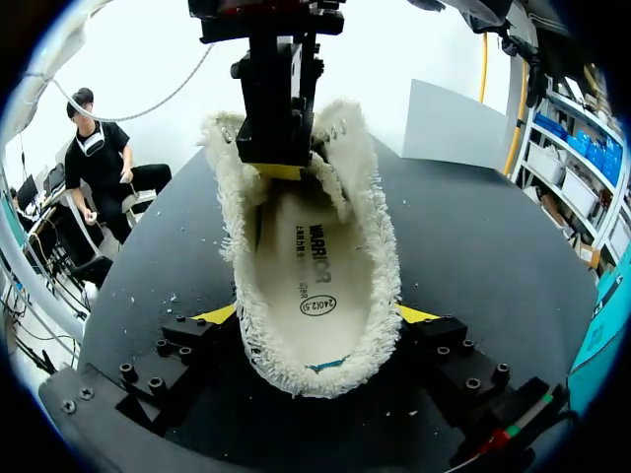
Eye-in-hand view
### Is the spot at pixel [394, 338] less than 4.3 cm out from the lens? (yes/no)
no

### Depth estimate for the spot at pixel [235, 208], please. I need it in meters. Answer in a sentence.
Along the camera's viewing axis, the spot at pixel [235, 208] is 0.087 m out.

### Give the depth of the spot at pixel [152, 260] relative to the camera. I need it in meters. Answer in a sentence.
Measured from the camera, the spot at pixel [152, 260] is 0.143 m away.

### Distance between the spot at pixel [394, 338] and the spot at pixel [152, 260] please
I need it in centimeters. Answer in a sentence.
The actual distance between the spot at pixel [394, 338] and the spot at pixel [152, 260] is close to 19.4 cm.

